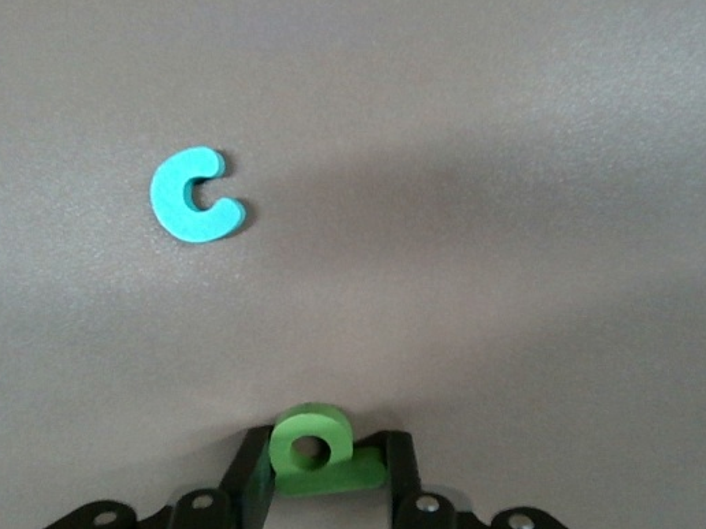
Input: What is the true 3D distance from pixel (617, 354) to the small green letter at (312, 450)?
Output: Around 3.7 inches.
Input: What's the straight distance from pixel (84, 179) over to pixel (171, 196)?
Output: Around 1.1 inches.
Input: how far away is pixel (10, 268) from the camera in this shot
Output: Around 5.9 inches.
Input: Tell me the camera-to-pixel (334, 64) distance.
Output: Around 5.7 inches.
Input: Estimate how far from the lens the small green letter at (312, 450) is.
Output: Around 6.1 inches.
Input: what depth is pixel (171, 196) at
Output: Around 5.5 inches.
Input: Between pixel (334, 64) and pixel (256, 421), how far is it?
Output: Around 4.1 inches.
